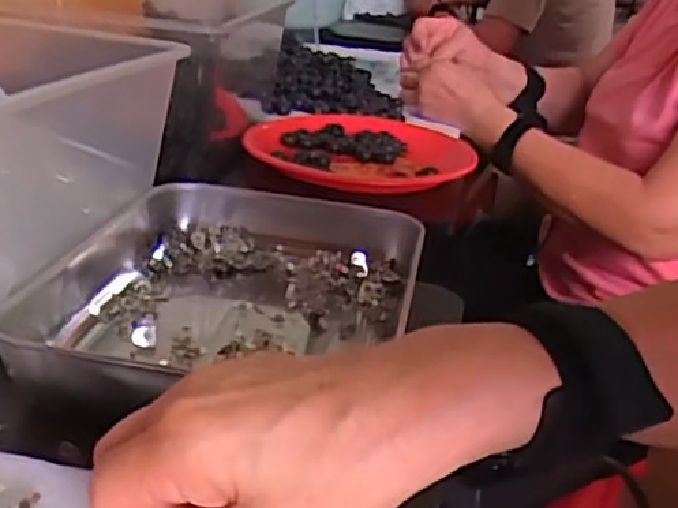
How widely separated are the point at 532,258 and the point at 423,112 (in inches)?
8.95

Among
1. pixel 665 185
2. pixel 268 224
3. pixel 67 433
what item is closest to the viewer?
pixel 67 433

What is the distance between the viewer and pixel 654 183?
83.4 cm

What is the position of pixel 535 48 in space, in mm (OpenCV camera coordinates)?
(412, -430, 1693)

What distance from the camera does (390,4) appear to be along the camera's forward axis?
1.99 metres

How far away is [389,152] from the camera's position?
0.85 metres

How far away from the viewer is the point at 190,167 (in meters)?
0.75

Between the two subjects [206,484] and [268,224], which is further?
[268,224]

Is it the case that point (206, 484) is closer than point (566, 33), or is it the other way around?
point (206, 484)

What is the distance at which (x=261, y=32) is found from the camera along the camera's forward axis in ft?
4.01

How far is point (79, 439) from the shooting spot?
39.9 cm

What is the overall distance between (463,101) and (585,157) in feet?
0.58

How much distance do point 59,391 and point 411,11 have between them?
1.72 metres

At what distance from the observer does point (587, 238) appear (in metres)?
0.91

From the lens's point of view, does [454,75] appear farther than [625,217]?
Yes

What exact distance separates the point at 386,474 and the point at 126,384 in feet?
0.54

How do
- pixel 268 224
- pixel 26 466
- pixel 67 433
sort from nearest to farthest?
pixel 26 466, pixel 67 433, pixel 268 224

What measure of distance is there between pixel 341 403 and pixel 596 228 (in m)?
0.66

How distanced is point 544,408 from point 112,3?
2.959 feet

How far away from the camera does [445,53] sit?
3.276 ft

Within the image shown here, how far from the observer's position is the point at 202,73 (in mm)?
815

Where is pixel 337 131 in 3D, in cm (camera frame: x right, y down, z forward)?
(-0.1, -13.4, 88.7)

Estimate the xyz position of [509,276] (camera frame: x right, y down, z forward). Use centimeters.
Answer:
(22.8, 3.0, 107.7)
